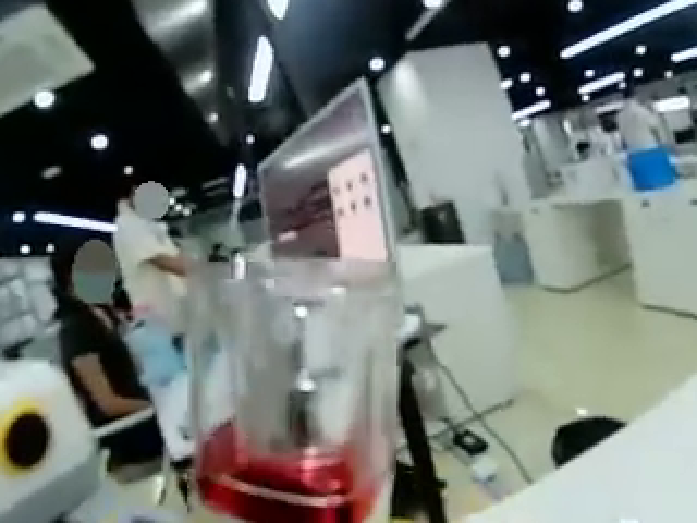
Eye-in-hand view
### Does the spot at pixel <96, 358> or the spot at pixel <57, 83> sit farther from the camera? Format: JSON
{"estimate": "spot at pixel <57, 83>"}

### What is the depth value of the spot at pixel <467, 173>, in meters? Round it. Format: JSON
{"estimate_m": 4.3}

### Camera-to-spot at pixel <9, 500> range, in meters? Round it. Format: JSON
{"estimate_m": 0.1}

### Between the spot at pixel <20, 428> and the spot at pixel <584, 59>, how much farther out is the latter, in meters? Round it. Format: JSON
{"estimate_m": 4.9}

